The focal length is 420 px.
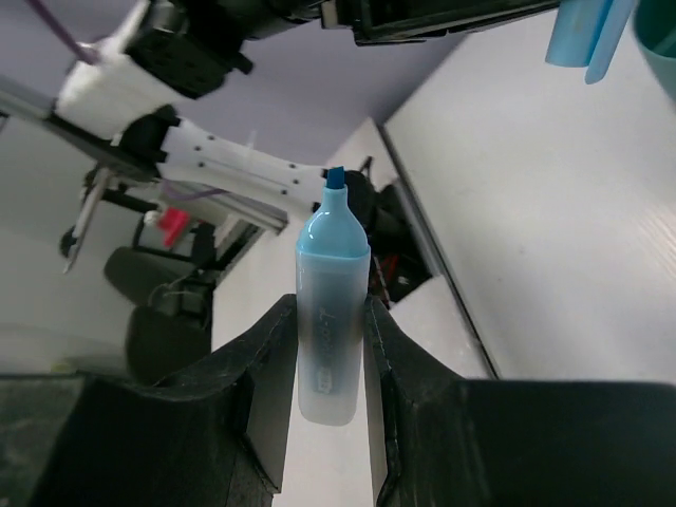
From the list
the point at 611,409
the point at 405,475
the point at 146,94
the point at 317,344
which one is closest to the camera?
the point at 611,409

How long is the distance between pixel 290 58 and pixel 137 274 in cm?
234.2

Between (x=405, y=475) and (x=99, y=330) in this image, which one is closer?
(x=405, y=475)

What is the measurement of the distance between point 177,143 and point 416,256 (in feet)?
1.086

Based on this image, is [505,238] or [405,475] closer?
[405,475]

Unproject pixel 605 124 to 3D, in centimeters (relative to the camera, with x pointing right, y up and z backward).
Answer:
(27.4, 13.4, -43.4)

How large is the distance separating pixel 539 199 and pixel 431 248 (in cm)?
14.9

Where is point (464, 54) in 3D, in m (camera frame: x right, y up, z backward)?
(0.188, 0.315, -0.660)

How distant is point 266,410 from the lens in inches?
3.42

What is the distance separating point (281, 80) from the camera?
0.715 m

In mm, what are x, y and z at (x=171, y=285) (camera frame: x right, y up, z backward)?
(-1122, -225, -2642)

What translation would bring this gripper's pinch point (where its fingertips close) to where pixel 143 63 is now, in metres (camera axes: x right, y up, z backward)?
(-0.138, 0.150, -0.139)

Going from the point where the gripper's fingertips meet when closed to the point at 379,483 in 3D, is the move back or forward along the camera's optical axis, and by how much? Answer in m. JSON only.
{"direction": "back", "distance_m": 0.071}

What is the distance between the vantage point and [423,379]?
75 mm

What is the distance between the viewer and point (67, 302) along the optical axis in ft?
8.020

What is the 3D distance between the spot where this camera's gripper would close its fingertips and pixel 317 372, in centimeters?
2.5

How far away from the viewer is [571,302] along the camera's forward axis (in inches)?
15.56

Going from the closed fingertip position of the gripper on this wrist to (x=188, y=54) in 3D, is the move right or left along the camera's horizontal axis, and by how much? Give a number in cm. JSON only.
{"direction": "left", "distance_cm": 9.3}

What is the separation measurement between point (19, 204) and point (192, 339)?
1419 millimetres

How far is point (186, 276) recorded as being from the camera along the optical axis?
2.725 metres

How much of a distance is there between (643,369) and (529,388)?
384 mm

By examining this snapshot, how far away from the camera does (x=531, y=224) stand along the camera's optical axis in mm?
459

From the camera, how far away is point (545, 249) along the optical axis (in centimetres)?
43.5

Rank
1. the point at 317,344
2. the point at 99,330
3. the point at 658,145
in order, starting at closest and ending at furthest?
the point at 317,344, the point at 658,145, the point at 99,330

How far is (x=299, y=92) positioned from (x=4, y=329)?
250.8cm

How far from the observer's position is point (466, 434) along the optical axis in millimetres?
32

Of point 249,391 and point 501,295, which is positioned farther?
point 501,295
